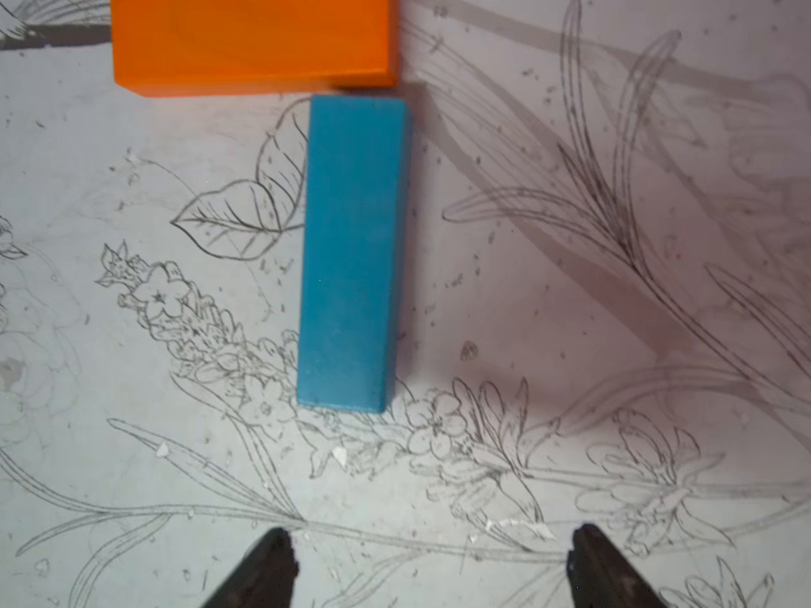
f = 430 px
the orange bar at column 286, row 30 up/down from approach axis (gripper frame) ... Up by 99 mm.
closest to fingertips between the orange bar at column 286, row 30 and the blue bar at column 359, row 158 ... The blue bar.
